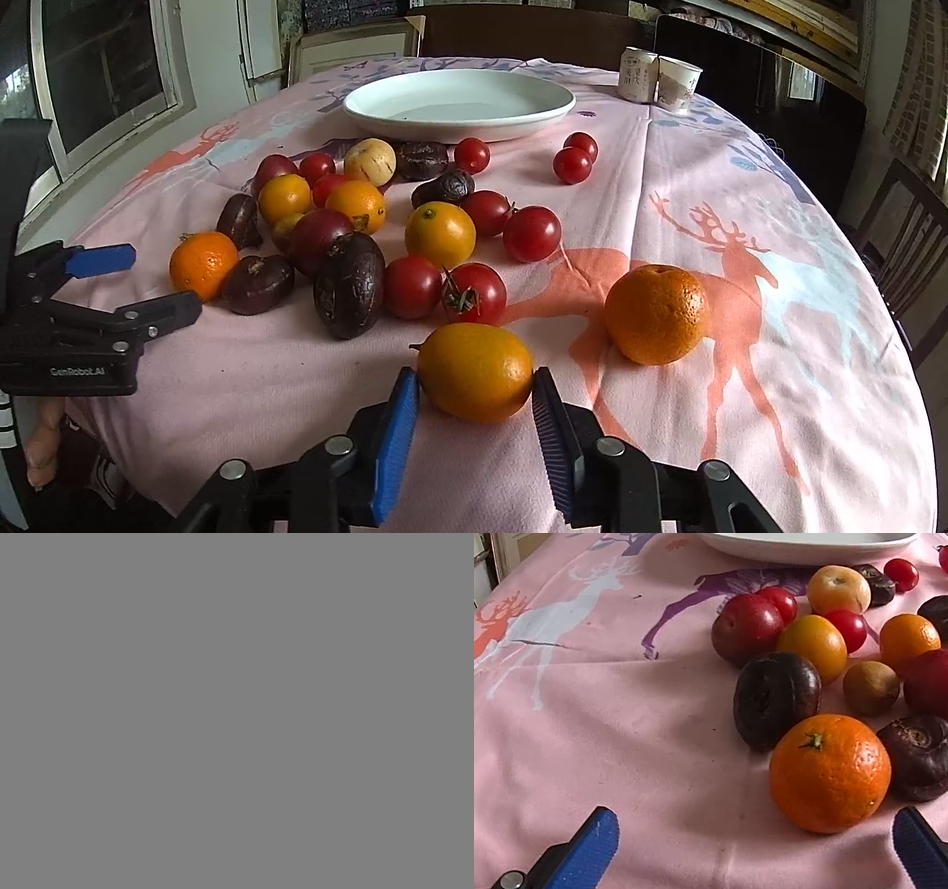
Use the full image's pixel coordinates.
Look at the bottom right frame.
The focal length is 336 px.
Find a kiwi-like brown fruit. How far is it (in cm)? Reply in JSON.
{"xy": [870, 688], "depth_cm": 15.3}
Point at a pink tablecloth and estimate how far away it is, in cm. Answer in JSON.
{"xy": [608, 729], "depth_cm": 16.9}
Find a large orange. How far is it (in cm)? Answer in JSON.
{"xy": [829, 773], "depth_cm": 10.5}
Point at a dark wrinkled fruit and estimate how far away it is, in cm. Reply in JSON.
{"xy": [921, 757], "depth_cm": 12.3}
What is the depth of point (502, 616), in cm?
28.4
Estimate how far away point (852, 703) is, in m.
0.160
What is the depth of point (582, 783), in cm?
14.5
